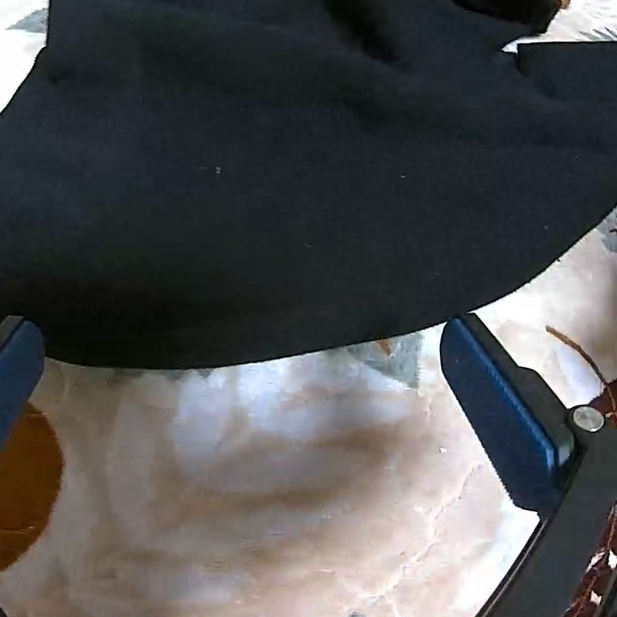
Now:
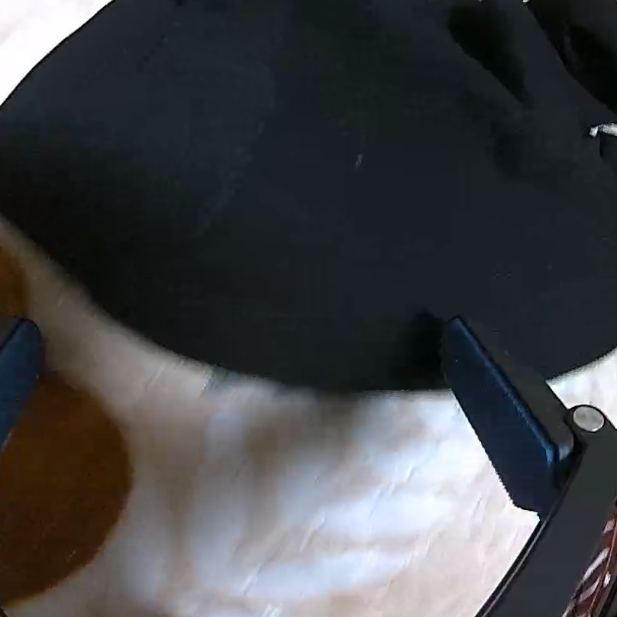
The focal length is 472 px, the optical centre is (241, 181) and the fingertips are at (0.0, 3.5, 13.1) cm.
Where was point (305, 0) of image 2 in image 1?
[156, 47]
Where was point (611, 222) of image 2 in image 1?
[524, 141]
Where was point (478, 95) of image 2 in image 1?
[342, 65]
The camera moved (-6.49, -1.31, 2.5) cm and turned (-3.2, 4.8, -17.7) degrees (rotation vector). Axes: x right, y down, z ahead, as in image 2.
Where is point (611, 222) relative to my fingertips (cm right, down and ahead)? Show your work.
Same point in image 1: (524, 141)
Lens distortion: too large to triangulate
Depth by eye ≈ 18.4 cm
Right of the camera ≈ 18.8 cm
Down from the camera ≈ 2.1 cm
Offset = (right, down, depth) - fingertips = (18.8, 2.1, 18.4) - (0.0, 3.5, 13.1) = (18.8, -1.4, 5.3) cm
Would the fingertips close on that exact spot? no
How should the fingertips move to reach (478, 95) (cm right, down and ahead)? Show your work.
Same point in image 1: (342, 65)
Lens distortion: too large to triangulate
Depth by eye ≈ 18.1 cm
Right of the camera ≈ 10.1 cm
Down from the camera ≈ -3.7 cm
Offset = (right, down, depth) - fingertips = (10.1, -3.7, 18.1) - (0.0, 3.5, 13.1) = (10.1, -7.2, 5.0) cm
Would the fingertips close on that exact spot? no
